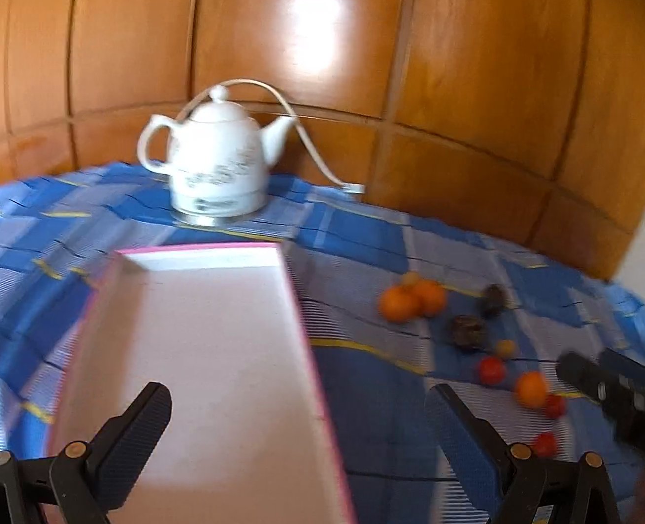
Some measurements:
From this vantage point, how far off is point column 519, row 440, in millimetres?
around 197 millimetres
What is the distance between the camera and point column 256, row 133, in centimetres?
around 39.8 centimetres
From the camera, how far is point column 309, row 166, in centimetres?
around 56.9 centimetres
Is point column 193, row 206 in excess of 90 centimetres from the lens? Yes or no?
no
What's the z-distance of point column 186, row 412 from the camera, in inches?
around 7.1 inches
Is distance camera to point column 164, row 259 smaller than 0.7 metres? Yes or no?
yes
